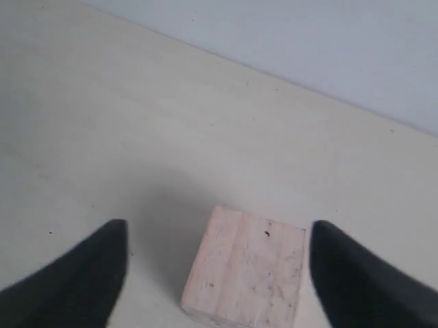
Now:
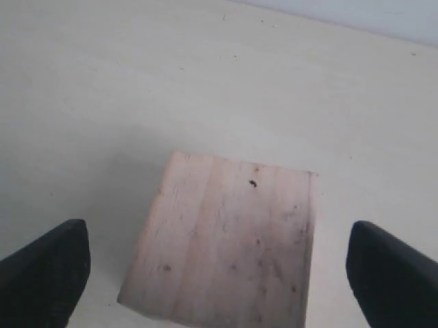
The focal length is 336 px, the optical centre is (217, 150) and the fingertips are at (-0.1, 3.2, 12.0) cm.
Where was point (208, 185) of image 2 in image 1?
[237, 232]
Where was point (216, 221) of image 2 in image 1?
[242, 257]
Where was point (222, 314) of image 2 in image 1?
[245, 316]
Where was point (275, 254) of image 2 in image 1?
[279, 282]
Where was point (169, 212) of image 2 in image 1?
[212, 248]
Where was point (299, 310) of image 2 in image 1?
[292, 318]
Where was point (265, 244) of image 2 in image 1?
[273, 275]
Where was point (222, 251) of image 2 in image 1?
[246, 278]
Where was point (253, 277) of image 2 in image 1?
[265, 295]
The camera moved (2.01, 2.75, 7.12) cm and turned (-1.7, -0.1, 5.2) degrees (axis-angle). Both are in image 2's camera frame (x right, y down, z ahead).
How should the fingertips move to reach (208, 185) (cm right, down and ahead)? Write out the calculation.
Match in image 1: (237, 232)
Lens distortion: small
Without the rotation = (237, 232) rotated by (1.7, 0.1, -5.2) degrees = (244, 219)
Parallax in x = 244 - 208 = 36 px
Pixels from centre = 244 - 217 = 27 px
Depth = (focal length * move right - pixels from centre * move ahead) / parallax = (336 * 2.01 - 27 * 7.12) / 36 = (675.36 - 192.24) / 36 = 483.12 / 36 = 13.4 cm
Right of the camera = (x - centre x) * depth / focal length = (208 - 217) * 13.4 / 336 = -0.4 cm
Down from the camera = (y - centre y) * depth / focal length = (185 - 150) * 13.4 / 336 = 1.4 cm
Offset = (right, down, depth) - fingertips = (-0.4, 1.4, 13.4) - (-0.1, 3.2, 12.0) = (-0.3, -1.8, 1.4) cm
Between the fingers? no
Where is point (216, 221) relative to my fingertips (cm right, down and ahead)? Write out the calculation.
Match in image 1: (242, 257)
Lens distortion: small
Without the rotation = (242, 257) rotated by (1.7, 0.1, -5.2) degrees = (251, 243)
Parallax in x = 251 - 216 = 35 px
Pixels from centre = 251 - 217 = 34 px
Depth = (focal length * move right - pixels from centre * move ahead) / parallax = (336 * 2.01 - 34 * 7.12) / 35 = (675.36 - 242.08) / 35 = 433.28 / 35 = 12.4 cm
Right of the camera = (x - centre x) * depth / focal length = (216 - 217) * 12.4 / 336 = 0.0 cm
Down from the camera = (y - centre y) * depth / focal length = (221 - 150) * 12.4 / 336 = 2.6 cm
Offset = (right, down, depth) - fingertips = (0.0, 2.6, 12.4) - (-0.1, 3.2, 12.0) = (0.1, -0.6, 0.4) cm
Between the fingers? maybe
